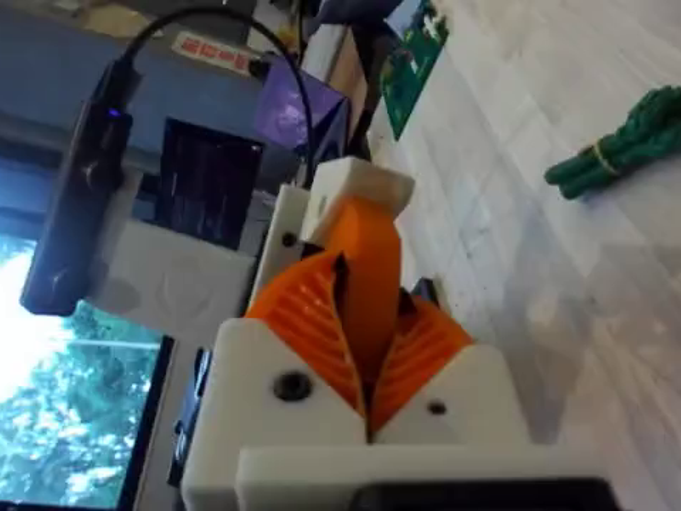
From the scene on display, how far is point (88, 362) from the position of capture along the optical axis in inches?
137.67

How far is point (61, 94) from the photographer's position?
2.911 metres

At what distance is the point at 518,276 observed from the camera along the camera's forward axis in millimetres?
384

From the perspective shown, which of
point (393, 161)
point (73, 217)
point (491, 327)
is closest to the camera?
point (73, 217)

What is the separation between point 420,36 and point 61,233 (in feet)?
1.837

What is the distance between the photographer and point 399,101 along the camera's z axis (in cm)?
73.1

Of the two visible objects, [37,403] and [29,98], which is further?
[37,403]

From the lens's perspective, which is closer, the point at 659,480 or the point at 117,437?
the point at 659,480

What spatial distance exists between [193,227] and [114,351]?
1916mm

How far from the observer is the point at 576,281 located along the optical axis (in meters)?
0.323

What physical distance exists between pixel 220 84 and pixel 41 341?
78.75 inches

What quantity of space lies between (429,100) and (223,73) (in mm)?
2661

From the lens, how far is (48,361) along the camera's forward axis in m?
3.405

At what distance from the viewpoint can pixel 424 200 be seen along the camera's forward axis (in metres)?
0.590

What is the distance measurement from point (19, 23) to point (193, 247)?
315.1 cm

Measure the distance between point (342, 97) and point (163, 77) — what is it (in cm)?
180.3

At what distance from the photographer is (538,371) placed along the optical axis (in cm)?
34.0

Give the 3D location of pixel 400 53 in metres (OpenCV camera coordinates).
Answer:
(0.088, -0.295, 0.750)

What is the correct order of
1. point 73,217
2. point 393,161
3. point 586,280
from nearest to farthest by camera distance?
point 73,217 → point 586,280 → point 393,161

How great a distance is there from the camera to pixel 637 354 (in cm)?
26.7

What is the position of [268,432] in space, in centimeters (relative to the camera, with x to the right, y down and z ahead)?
(-1.7, 4.3, 12.8)

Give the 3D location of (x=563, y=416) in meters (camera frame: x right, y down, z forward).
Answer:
(0.134, 0.097, 0.309)
